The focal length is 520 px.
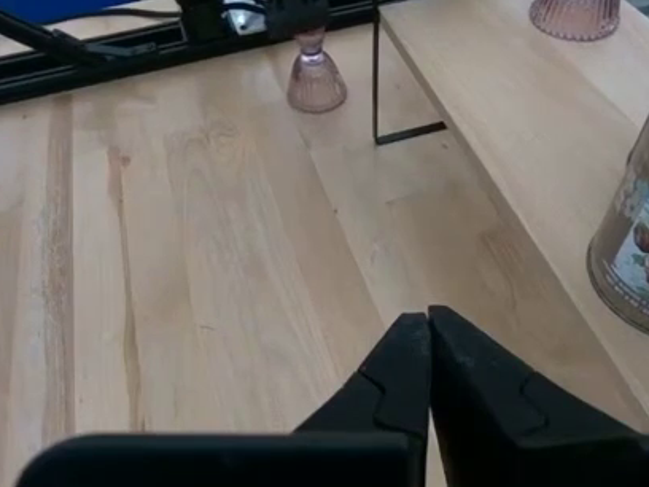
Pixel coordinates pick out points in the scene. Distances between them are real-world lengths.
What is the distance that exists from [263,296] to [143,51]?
0.390 meters

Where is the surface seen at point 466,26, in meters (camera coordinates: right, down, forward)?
(0.113, -0.173, 0.395)

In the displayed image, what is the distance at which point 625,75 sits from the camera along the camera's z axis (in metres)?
0.338

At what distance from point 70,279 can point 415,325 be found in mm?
443

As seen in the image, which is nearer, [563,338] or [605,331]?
[605,331]

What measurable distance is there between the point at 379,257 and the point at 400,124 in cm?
18.0

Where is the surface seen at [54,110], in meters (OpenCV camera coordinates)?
(-0.314, -0.156, 0.630)

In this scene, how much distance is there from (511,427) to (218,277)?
409 mm

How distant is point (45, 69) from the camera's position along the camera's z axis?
0.658 m

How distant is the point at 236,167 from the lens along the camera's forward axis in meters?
0.536

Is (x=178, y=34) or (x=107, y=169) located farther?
(x=178, y=34)

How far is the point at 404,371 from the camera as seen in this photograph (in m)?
0.073

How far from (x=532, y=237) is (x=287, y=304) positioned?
22.2 centimetres

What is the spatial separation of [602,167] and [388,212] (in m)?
0.217

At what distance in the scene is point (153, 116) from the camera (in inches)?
23.76

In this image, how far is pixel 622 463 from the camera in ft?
0.110

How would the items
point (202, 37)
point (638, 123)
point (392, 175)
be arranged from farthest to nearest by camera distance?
point (202, 37), point (392, 175), point (638, 123)

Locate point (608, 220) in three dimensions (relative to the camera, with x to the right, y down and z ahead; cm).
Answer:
(13.2, -1.1, 22.5)

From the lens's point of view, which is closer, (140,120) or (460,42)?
(460,42)

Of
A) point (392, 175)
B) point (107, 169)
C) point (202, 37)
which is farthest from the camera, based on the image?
point (202, 37)

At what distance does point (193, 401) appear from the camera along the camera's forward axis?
38.3cm

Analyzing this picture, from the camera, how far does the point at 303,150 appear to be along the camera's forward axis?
1.779 feet

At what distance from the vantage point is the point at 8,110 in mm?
638
